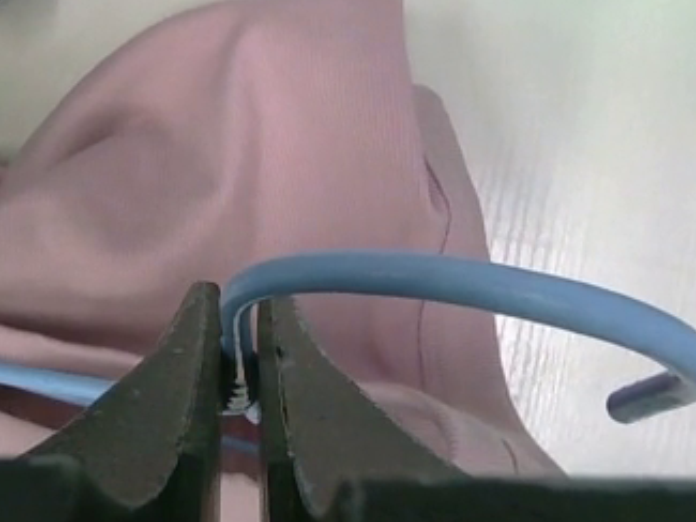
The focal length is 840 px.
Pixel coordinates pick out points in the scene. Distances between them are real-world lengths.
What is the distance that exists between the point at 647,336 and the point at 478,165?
212 millimetres

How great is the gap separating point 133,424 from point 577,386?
0.854 ft

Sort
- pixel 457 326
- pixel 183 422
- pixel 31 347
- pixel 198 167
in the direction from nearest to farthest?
pixel 183 422
pixel 31 347
pixel 198 167
pixel 457 326

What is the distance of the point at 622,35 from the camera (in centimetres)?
31.5

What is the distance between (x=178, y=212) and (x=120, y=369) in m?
0.05

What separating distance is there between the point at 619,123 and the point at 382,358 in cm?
12.6

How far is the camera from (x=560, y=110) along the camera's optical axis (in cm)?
31.5

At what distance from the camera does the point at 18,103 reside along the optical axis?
30.2 centimetres

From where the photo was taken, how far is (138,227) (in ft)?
0.84

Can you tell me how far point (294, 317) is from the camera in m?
0.12

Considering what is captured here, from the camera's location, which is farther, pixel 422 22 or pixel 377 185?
pixel 422 22

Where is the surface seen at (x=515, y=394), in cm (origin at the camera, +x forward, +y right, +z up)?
(32.1, 6.1, -4.8)

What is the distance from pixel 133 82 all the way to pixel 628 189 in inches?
7.24

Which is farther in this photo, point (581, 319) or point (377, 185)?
point (377, 185)

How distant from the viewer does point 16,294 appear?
0.25m

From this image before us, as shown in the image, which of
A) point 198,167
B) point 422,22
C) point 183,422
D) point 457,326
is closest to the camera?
point 183,422

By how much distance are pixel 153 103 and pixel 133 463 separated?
0.22 m

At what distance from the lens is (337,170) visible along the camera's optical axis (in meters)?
0.26

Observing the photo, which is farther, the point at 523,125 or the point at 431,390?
the point at 523,125

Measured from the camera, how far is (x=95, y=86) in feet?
0.91

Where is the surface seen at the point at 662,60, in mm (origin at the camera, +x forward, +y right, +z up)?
(317, 116, 75)

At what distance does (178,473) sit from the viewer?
0.236 ft

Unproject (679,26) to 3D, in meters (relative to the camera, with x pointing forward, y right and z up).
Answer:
(0.316, 0.123, 0.087)
